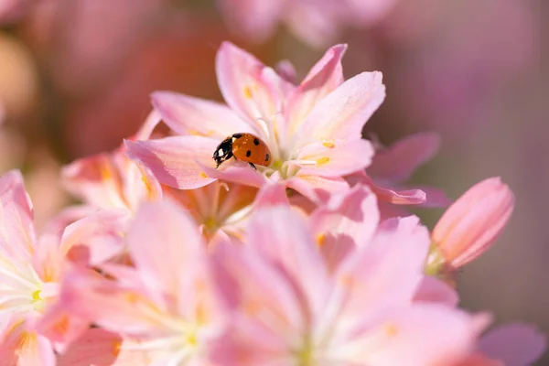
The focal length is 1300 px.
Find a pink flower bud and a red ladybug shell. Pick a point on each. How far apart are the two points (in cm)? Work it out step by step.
Pink flower bud: at (473, 221), depth ~ 15.7 cm
Red ladybug shell: at (251, 149), depth ~ 16.4 cm
Difference across the image ~ 2.8 cm
Depth difference = 16.4 - 15.7 = 0.7 cm
Straight-line distance = sqrt(difference across the image**2 + depth difference**2) = sqrt(2.8**2 + 0.7**2) = 2.9 cm
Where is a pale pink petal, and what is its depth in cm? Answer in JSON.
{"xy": [290, 250], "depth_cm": 13.8}
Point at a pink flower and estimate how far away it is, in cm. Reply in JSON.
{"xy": [276, 119], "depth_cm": 17.2}
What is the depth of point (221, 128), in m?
0.173
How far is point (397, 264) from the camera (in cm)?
13.9
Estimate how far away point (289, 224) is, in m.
0.137
